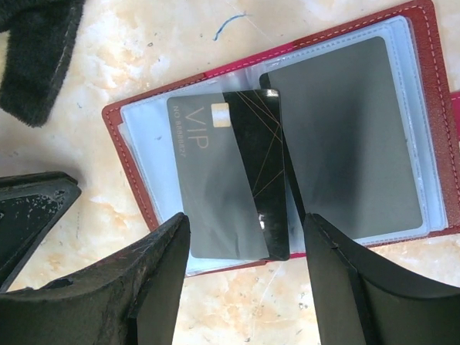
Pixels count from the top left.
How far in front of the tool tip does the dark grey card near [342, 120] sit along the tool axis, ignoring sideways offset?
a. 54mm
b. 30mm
b
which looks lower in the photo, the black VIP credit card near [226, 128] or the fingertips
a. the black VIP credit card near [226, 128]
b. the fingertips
b
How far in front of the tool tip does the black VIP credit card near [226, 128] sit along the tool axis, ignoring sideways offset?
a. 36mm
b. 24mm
a
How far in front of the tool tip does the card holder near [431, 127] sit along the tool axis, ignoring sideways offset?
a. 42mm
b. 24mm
b
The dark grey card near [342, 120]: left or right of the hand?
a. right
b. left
a
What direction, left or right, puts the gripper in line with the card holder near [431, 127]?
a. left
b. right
b
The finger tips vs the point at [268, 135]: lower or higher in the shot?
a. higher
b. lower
b
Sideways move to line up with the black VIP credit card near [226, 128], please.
left 10mm
